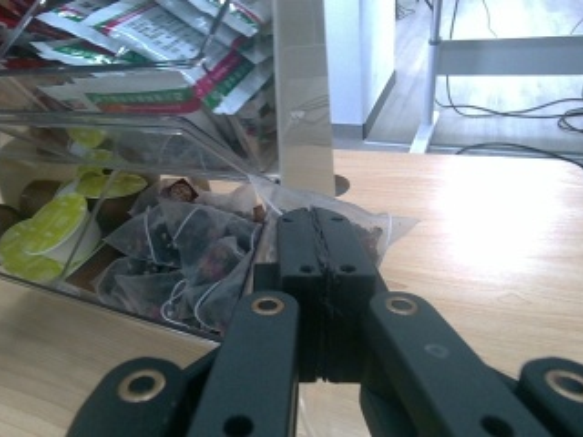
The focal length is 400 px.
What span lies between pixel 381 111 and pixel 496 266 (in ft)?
6.06

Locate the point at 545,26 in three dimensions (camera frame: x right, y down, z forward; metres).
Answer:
(1.475, -1.118, 2.343)

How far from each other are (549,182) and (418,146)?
132.0 cm

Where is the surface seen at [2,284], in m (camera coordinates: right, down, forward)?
(-0.279, 0.064, 0.369)

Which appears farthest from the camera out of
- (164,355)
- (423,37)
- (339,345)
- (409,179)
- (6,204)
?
(423,37)

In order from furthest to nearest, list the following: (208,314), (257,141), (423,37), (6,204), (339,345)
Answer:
(423,37), (6,204), (208,314), (257,141), (339,345)

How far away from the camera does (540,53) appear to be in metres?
1.47

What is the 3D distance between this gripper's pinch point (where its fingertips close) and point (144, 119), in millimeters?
119

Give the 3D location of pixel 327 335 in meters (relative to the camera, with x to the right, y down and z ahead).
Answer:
(0.007, 0.024, 0.080)

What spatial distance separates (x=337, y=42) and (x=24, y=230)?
1656mm

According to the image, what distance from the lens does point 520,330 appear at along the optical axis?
0.888 feet

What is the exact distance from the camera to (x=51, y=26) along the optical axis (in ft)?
0.68

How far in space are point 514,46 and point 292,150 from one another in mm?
1620

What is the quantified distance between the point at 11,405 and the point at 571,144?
1.86 m

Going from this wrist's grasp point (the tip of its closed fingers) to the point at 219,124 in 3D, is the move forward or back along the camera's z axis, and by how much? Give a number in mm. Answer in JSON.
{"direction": "forward", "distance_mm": 75}

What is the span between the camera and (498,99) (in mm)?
1933

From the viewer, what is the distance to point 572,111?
1.75 meters

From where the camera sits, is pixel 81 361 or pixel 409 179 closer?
pixel 81 361

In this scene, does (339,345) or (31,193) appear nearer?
(339,345)

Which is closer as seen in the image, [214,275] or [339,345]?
[339,345]

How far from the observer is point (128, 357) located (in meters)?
0.29

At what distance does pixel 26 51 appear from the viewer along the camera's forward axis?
0.20m

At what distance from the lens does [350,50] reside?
1.69 m

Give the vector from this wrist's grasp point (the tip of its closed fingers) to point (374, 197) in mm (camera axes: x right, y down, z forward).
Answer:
(80, -28, 299)

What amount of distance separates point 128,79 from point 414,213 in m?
0.29

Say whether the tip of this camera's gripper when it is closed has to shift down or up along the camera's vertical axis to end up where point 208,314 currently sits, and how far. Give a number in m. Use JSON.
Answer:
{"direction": "down", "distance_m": 0.050}

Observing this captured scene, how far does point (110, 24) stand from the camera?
0.17 metres
